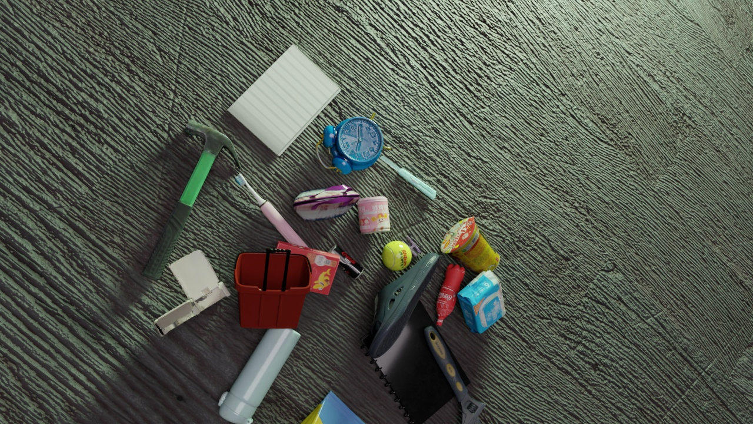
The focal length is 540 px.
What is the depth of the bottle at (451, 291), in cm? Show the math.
Endpoints: (457, 264), (438, 325)
Actual size ≈ 14.6 cm
Size in the image = sqrt((457 - 438)^2 + (325 - 264)^2) = 64 px
Depth = focal length * actual size / size in the image = 540 * 14.6 / 64 = 123.2 cm
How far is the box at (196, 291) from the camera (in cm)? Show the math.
Endpoints: (153, 324), (223, 282)
Actual size ≈ 14.8 cm
Size in the image = sqrt((223 - 153)^2 + (324 - 282)^2) = 82 px
Depth = focal length * actual size / size in the image = 540 * 14.8 / 82 = 97.5 cm
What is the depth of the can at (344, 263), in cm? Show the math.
Endpoints: (331, 249), (360, 275)
Actual size ≈ 8.4 cm
Size in the image = sqrt((360 - 331)^2 + (275 - 249)^2) = 39 px
Depth = focal length * actual size / size in the image = 540 * 8.4 / 39 = 116.3 cm
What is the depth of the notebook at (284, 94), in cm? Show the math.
Endpoints: (317, 65), (253, 134)
Actual size ≈ 20.3 cm
Size in the image = sqrt((317 - 253)^2 + (134 - 65)^2) = 94 px
Depth = focal length * actual size / size in the image = 540 * 20.3 / 94 = 116.6 cm
